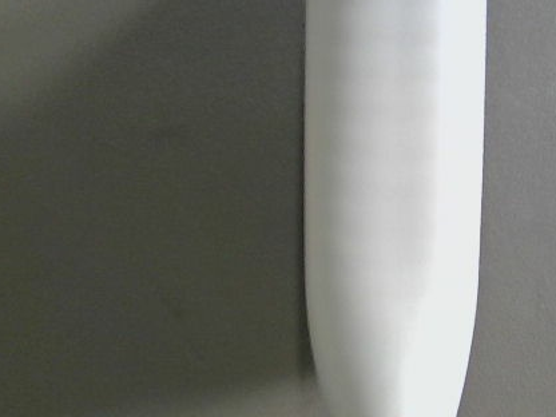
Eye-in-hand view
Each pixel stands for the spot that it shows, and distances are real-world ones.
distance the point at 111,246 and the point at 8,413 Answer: Close to 7cm.
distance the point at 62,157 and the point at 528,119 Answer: Close to 15cm.
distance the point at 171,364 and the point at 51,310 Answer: Close to 4cm.
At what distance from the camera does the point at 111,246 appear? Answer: 21cm, roughly.
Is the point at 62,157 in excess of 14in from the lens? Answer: No
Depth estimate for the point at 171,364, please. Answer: Roughly 20cm.
